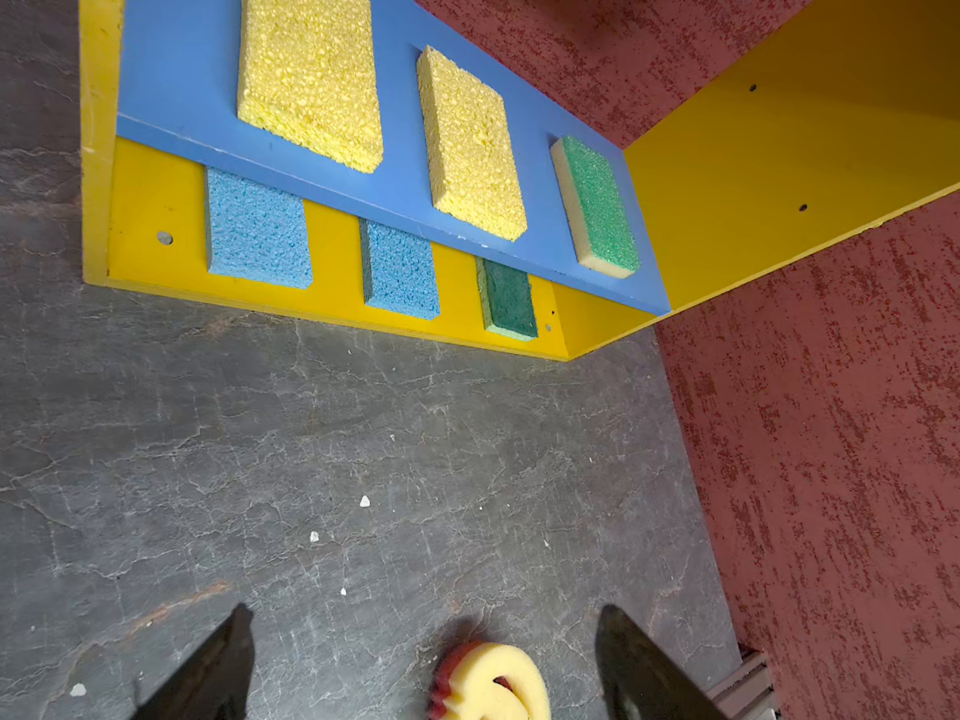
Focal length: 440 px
What side-to-side motion aligns the claw with the round smiley sponge at (488, 700) in metres? Leave out the unit. Use signs: + is left.
-0.049

Along the approach direction, how far is the round smiley sponge at (488, 700) past the fingertips in metres? Leave out the unit.
0.129

fingers to the green-topped sponge at (582, 168) how far
Measure in metres. Leave out the unit.
0.404

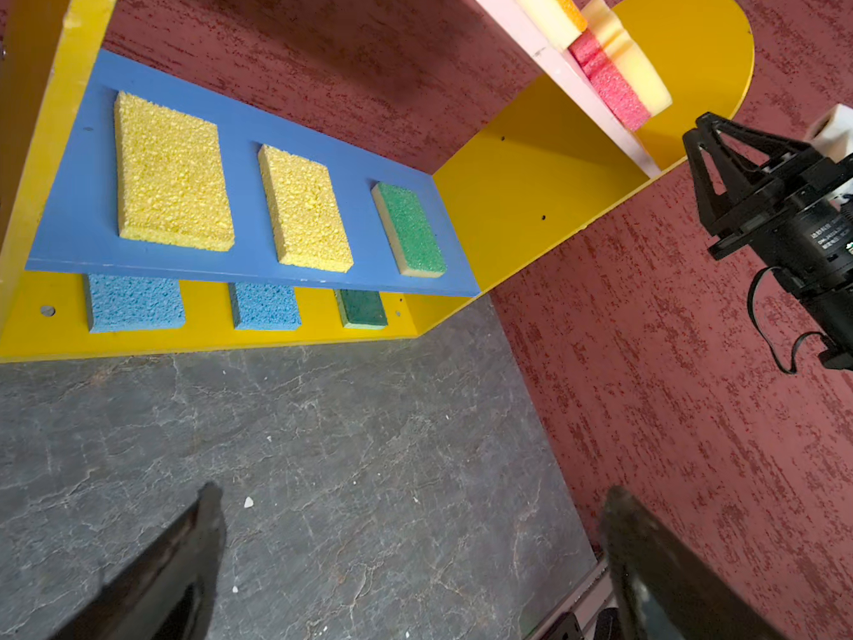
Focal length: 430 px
What side-to-side motion aligns the claw with the green-topped sponge at (411, 235) in metres? Leave out the unit. Use signs: + is left.
-0.004

Along the approach direction, how far is the green-topped sponge at (411, 235) past the fingertips in metres? Leave out the unit.
0.423

fingers to the blue sponge at (127, 301) how far
Measure in metres. Leave out the unit.
0.396

